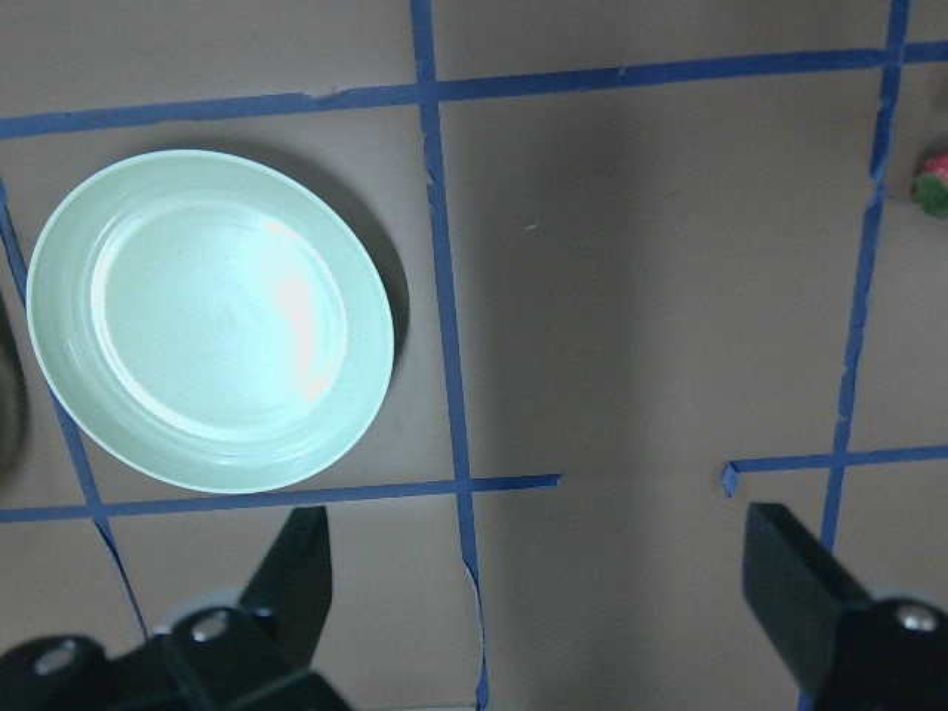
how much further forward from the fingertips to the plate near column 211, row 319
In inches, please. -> 9.3
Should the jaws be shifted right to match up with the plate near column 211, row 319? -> No
